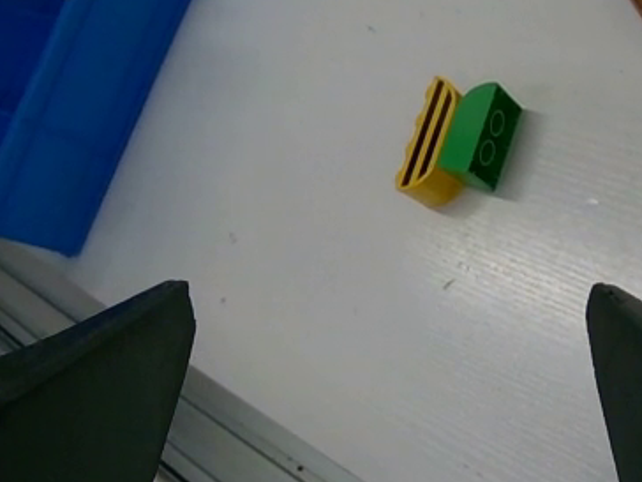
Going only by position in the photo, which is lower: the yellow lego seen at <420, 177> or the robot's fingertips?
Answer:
the robot's fingertips
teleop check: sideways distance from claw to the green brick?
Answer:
right: 1.4 inches
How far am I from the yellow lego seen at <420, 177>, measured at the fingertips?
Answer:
about 8.0 inches
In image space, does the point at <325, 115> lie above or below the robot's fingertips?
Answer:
above
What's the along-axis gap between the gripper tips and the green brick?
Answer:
about 6.3 inches
